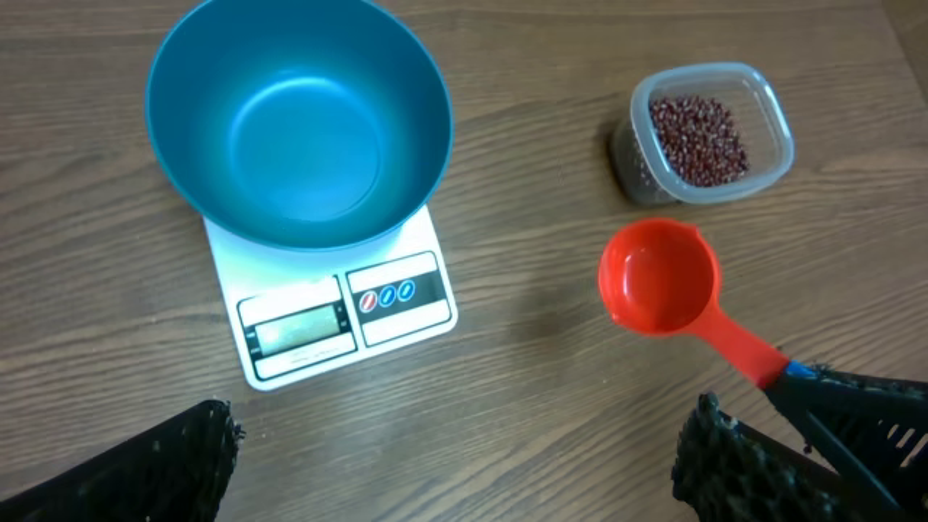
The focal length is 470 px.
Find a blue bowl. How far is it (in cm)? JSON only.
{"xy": [297, 100], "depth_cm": 33.1}
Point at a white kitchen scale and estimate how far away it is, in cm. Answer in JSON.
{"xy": [326, 309], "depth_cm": 32.7}
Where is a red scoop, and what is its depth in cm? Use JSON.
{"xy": [659, 266], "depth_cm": 27.2}
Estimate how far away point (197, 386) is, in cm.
31.0
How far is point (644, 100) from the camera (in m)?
0.385
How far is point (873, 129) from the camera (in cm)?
59.4
